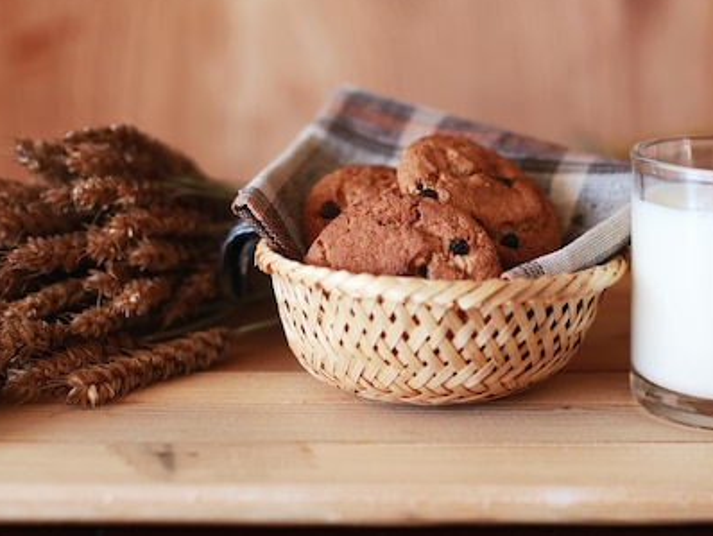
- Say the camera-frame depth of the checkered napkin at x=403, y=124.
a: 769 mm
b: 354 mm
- a
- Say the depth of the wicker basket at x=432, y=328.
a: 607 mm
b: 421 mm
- a
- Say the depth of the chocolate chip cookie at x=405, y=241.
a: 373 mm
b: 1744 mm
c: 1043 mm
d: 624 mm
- d
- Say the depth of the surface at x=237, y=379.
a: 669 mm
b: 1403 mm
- a
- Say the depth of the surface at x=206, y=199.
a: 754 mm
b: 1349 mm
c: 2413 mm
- a
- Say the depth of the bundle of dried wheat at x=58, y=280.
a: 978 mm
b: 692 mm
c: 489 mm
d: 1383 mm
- b
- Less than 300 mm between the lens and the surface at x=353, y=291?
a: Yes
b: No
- b
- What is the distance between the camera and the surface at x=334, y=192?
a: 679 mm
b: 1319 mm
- a
